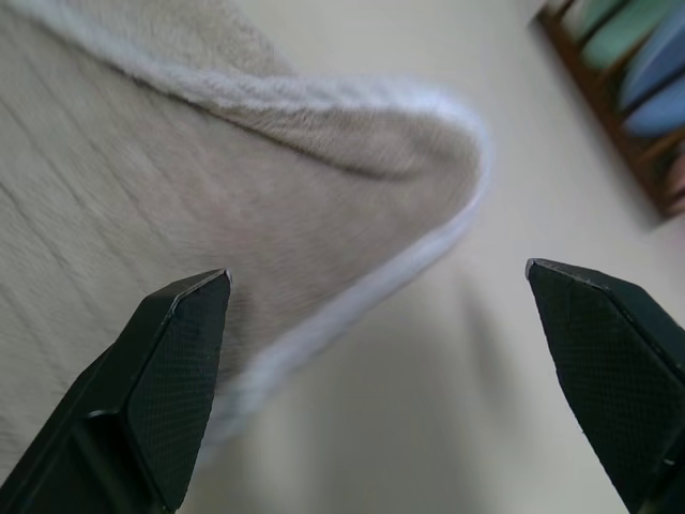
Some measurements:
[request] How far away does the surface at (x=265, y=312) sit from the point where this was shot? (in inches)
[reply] Around 4.6 inches.
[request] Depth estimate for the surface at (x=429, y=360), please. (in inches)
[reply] Around 5.4 inches.
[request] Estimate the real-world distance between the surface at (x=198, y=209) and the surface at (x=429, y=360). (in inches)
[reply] Around 3.4 inches.
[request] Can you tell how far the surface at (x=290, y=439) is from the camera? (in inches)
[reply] Around 4.3 inches.
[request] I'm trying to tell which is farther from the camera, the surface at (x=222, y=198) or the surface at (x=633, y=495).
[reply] The surface at (x=222, y=198).
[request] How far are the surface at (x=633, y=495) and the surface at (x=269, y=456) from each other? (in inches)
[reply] Around 3.0 inches.
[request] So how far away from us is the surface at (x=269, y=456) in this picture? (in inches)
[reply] Around 4.1 inches.
